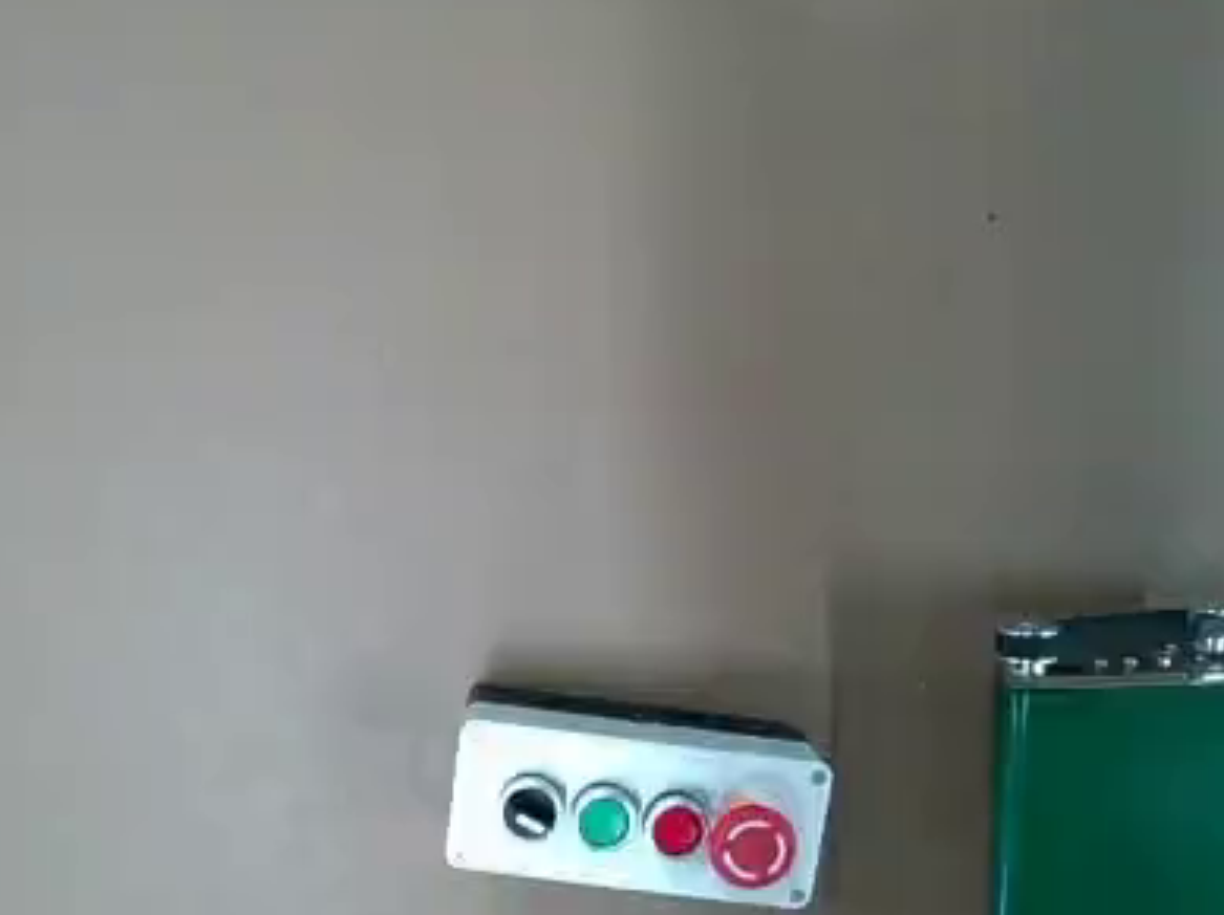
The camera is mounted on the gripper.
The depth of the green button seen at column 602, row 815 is 21.5 in.
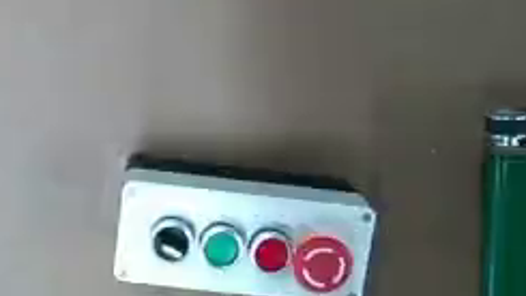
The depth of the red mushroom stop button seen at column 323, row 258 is 21.3 in.
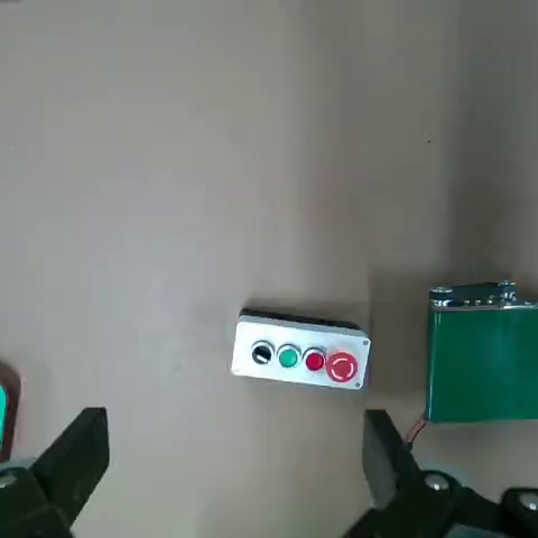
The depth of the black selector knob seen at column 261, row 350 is 21.3 in.
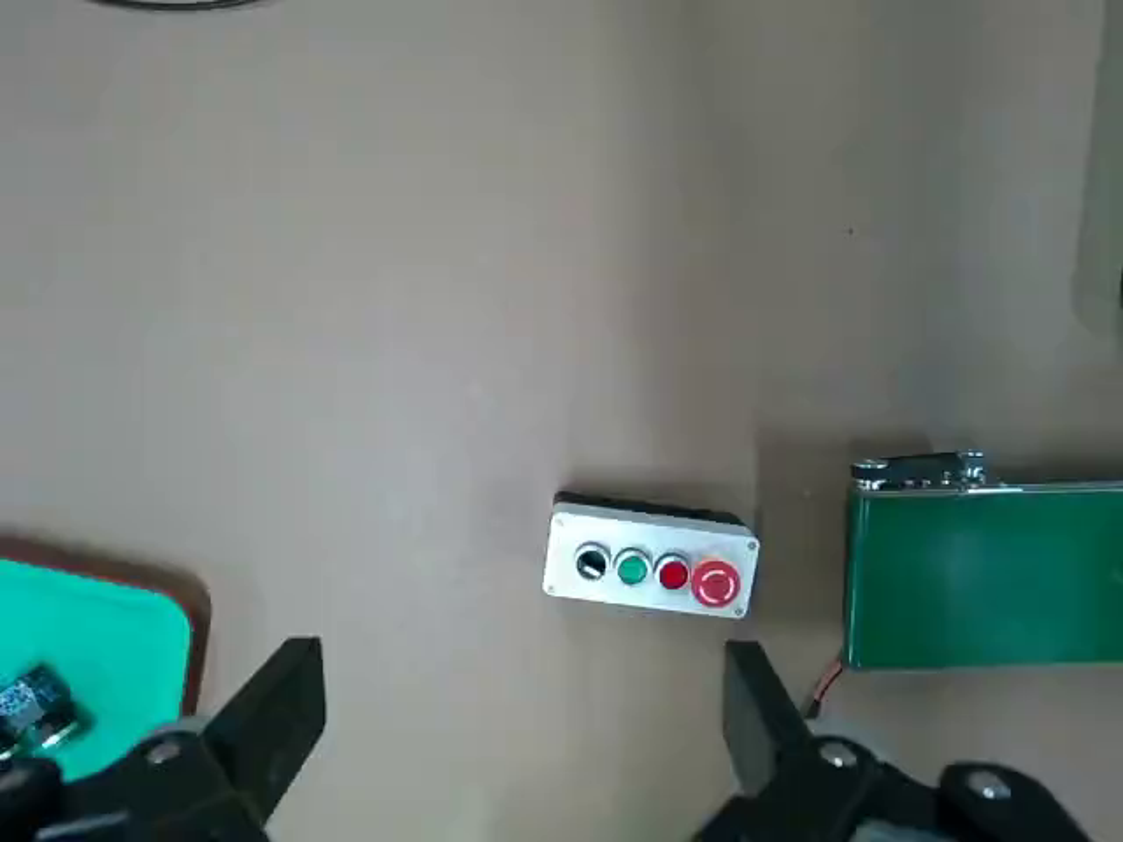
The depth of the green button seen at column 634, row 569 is 21.5 in.
